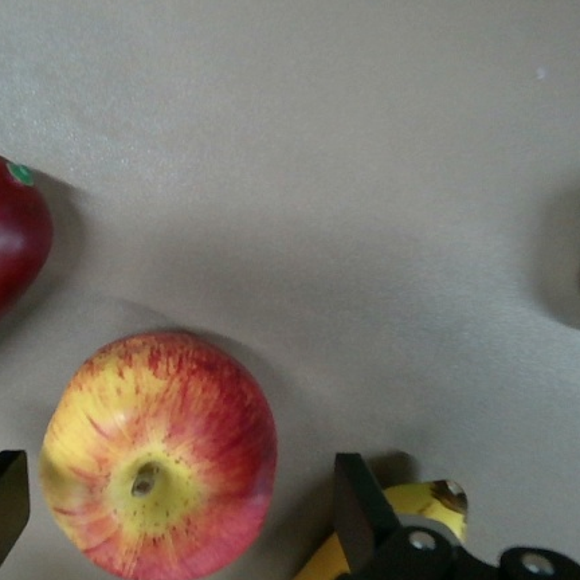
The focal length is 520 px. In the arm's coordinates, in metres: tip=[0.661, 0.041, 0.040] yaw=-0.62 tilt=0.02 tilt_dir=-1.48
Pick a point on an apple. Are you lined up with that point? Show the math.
Apple: at (159, 455)
Going straight down, the gripper lands at: (181, 481)
Offset right in the picture ≈ -0.004 m
Offset up in the picture ≈ 0.017 m
Picture right, in the arm's axes = (cos(yaw), sin(yaw)) = (cos(-0.62), sin(-0.62)) = (0.814, -0.581)
Picture up, in the arm's axes = (-sin(yaw), cos(yaw)) = (0.581, 0.814)
Move = offset right × picture right + offset up × picture up = -0.004 × (0.814, -0.581) + 0.017 × (0.581, 0.814) = (0.007, 0.016) m
New position = tip + move = (0.661, 0.041) + (0.007, 0.016) = (0.668, 0.057) m
Length of the move = √(0.007² + 0.016²) = 0.017 m
Lined up (within 0.02 m)? 0.017 < 0.02, so yes
